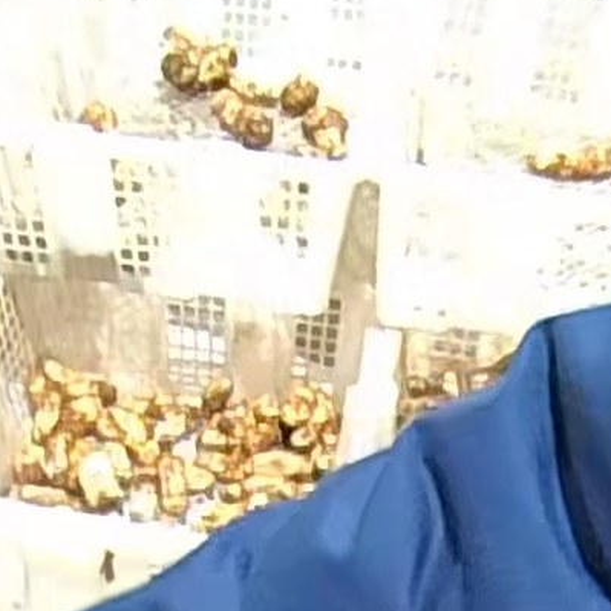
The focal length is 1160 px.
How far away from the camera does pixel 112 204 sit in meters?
0.941

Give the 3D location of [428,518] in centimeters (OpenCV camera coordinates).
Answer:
(3.7, 6.4, 34.4)

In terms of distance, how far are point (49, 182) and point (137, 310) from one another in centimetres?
18.1

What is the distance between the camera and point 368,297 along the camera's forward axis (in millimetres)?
1027

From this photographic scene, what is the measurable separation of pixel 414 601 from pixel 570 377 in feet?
0.263

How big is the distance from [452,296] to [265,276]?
15.9 cm

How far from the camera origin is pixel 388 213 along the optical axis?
911 mm

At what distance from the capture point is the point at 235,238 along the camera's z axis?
37.70 inches

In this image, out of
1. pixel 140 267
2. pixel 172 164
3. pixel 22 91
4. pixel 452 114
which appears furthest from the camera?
pixel 452 114

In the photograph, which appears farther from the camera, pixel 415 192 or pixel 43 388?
pixel 43 388

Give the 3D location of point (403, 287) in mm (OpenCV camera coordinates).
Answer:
(80, -15, 953)

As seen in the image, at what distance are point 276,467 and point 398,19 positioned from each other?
1.684 feet

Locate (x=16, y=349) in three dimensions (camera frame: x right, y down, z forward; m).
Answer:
(-0.263, 0.041, 1.060)

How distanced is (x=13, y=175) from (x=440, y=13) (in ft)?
1.670

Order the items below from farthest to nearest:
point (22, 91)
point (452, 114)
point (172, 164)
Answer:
point (452, 114)
point (22, 91)
point (172, 164)

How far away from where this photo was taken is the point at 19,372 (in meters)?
1.065

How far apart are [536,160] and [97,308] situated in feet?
1.492

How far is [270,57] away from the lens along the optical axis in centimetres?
125.4

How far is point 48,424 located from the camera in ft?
3.452

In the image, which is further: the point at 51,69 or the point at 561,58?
the point at 561,58

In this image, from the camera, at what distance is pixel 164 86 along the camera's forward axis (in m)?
1.224

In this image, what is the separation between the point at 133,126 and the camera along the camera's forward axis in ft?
3.943

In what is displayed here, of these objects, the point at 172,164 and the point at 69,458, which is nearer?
the point at 172,164
